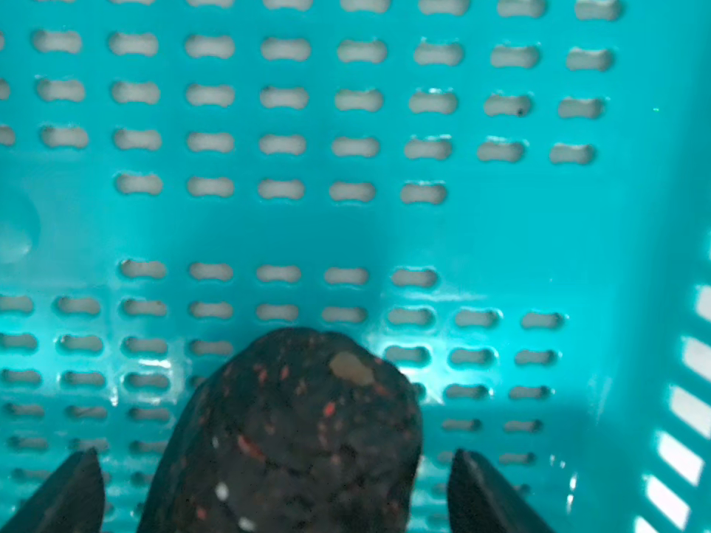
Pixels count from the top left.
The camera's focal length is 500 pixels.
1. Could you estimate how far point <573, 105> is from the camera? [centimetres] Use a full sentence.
Point <573, 105> appears at a camera distance of 10.8 centimetres.
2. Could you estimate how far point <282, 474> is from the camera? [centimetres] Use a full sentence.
Point <282, 474> appears at a camera distance of 8.2 centimetres.
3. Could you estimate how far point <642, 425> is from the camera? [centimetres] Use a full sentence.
Point <642, 425> appears at a camera distance of 12.5 centimetres.
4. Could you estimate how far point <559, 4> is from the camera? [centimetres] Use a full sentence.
Point <559, 4> appears at a camera distance of 9.8 centimetres.
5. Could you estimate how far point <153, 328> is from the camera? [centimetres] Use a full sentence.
Point <153, 328> appears at a camera distance of 11.3 centimetres.
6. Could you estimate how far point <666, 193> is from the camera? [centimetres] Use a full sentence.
Point <666, 193> appears at a camera distance of 11.1 centimetres.
